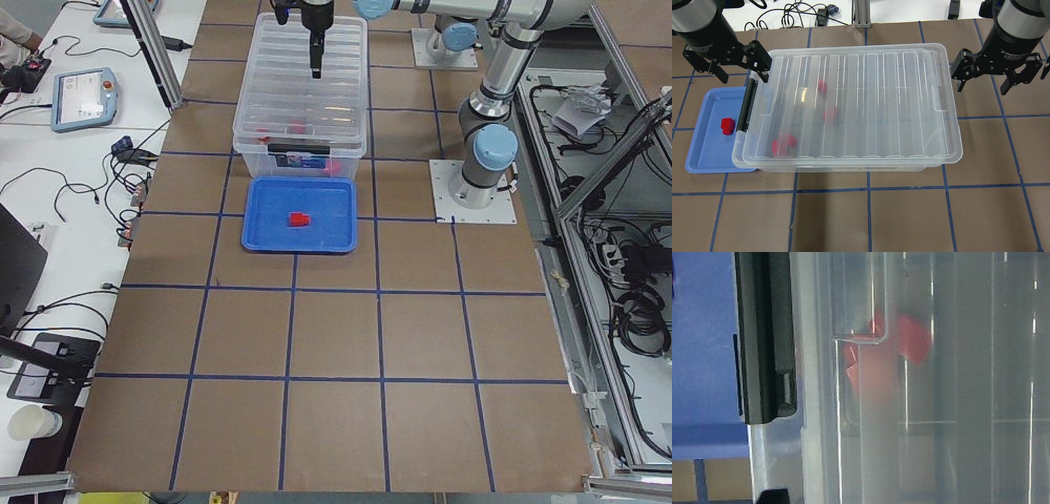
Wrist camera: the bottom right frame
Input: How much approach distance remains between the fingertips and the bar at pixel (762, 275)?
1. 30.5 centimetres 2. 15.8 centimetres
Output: 2
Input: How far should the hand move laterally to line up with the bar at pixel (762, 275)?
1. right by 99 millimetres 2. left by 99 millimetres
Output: 2
